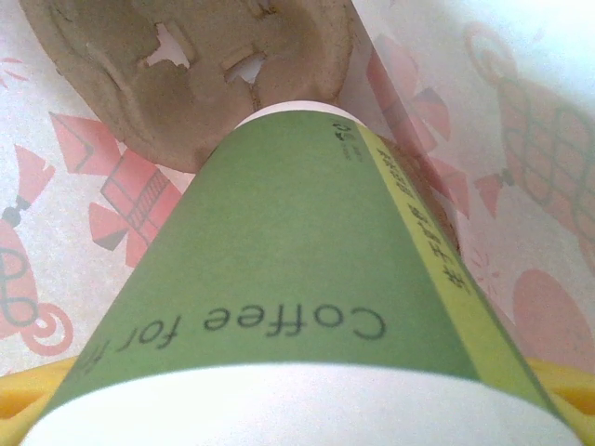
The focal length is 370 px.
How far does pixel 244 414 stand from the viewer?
4.3 cm

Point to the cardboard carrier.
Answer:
(186, 66)

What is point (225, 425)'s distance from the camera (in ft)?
0.14

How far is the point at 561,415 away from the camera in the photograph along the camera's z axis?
0.06 metres

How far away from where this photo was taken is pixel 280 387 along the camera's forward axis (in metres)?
0.04

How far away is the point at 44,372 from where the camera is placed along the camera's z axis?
76mm

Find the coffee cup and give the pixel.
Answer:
(287,269)

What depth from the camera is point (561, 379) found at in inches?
2.82
